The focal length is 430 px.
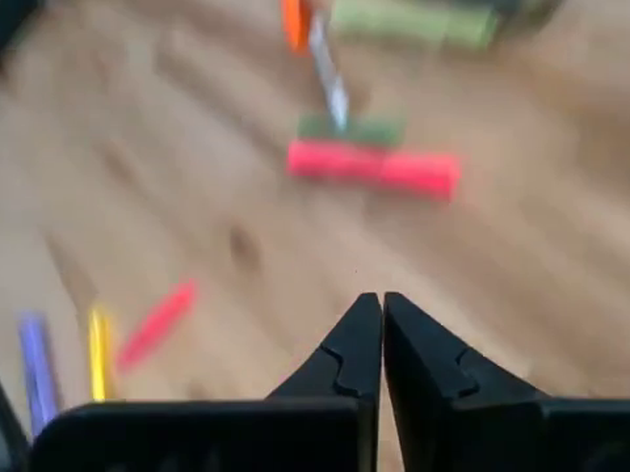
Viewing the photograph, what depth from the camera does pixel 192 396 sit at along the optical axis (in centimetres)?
31.9

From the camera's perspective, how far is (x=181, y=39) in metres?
0.415

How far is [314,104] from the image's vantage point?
33.1cm

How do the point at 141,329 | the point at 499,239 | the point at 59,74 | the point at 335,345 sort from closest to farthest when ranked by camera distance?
the point at 335,345 < the point at 499,239 < the point at 141,329 < the point at 59,74

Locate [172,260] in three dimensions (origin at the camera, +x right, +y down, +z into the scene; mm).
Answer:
(-116, 20, 357)

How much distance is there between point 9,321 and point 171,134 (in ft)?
0.796

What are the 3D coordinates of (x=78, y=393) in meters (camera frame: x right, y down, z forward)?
(-0.198, 0.133, 0.367)

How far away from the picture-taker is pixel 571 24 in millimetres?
260

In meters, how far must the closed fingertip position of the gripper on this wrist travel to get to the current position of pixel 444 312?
0.162

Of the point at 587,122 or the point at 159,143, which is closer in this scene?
the point at 587,122

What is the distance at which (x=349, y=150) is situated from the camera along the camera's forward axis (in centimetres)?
30.9

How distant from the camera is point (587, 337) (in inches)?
8.66

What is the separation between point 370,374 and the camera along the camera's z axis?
0.064 meters

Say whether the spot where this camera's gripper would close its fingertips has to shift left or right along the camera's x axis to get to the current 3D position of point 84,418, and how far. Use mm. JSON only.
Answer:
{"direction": "left", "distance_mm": 37}

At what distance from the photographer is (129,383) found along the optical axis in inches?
13.64

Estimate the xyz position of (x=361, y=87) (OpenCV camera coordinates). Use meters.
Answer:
(0.035, -0.112, 0.317)

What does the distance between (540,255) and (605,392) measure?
8.0cm

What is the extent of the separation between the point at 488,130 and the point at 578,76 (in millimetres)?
61

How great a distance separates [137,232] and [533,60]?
13.27 inches

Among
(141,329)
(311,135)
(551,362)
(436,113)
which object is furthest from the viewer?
(141,329)

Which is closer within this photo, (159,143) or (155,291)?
(155,291)

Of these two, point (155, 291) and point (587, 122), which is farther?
point (155, 291)

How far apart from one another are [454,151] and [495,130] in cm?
2.8

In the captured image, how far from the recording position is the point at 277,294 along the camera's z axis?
30.8cm

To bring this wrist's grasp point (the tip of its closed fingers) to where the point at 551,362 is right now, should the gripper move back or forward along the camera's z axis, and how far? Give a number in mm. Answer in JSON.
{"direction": "forward", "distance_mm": 116}

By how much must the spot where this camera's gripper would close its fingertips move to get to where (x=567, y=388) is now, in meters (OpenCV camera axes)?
(0.118, 0.064, 0.110)

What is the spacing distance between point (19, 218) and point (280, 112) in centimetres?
31.2
